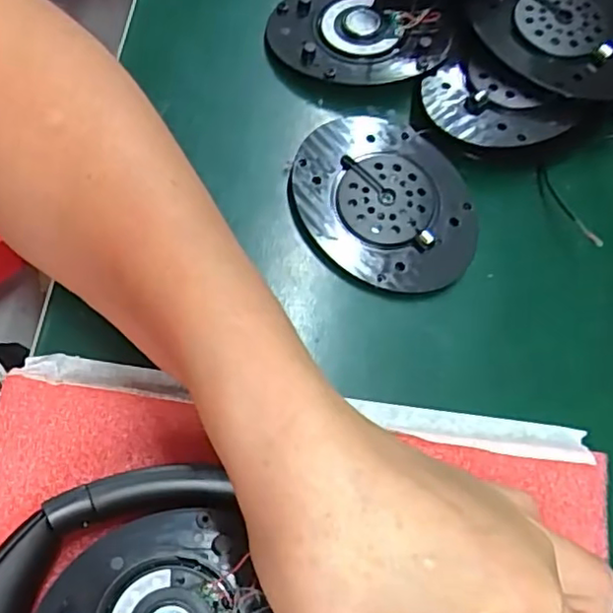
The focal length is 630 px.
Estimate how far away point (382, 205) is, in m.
0.27
